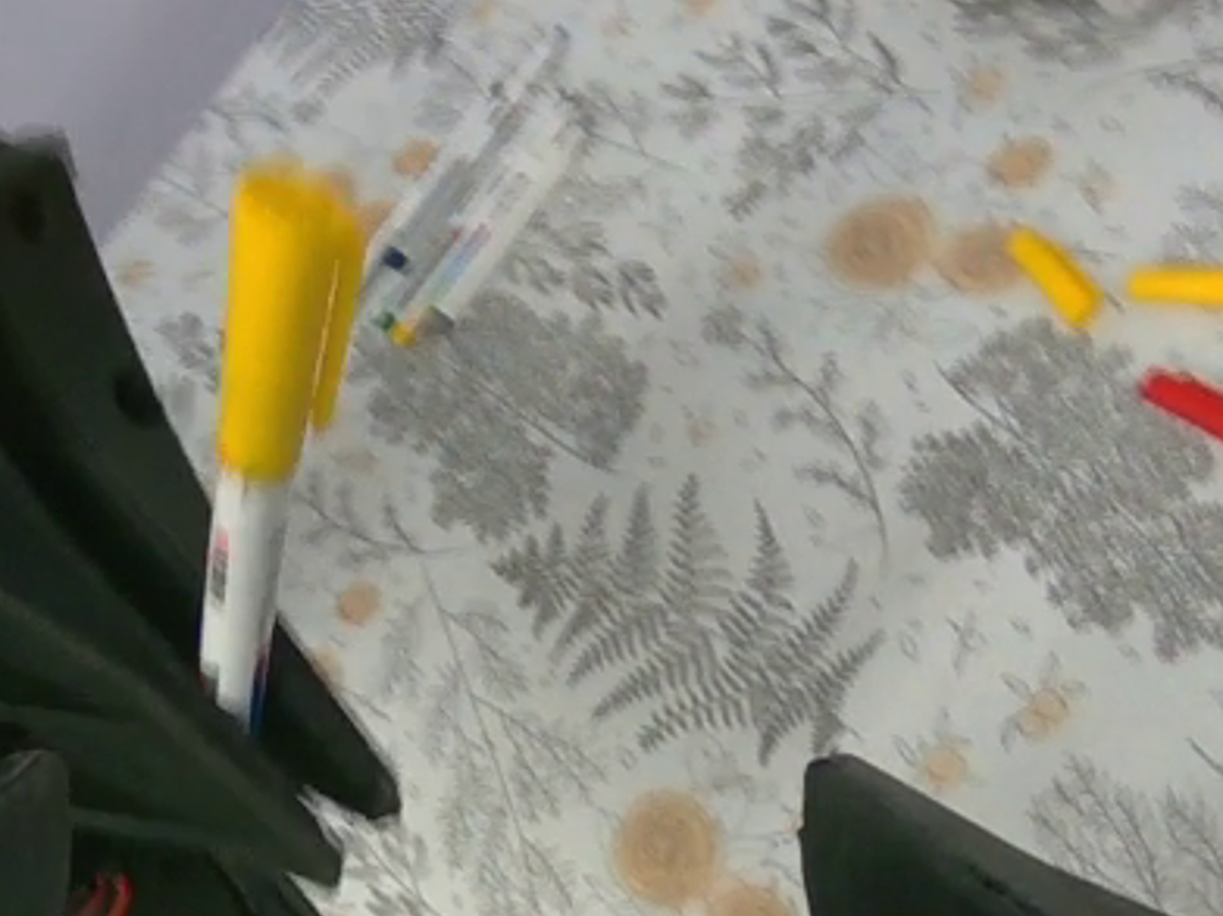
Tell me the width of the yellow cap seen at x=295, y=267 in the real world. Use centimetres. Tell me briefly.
The estimated width of the yellow cap seen at x=295, y=267 is 1.3 cm.
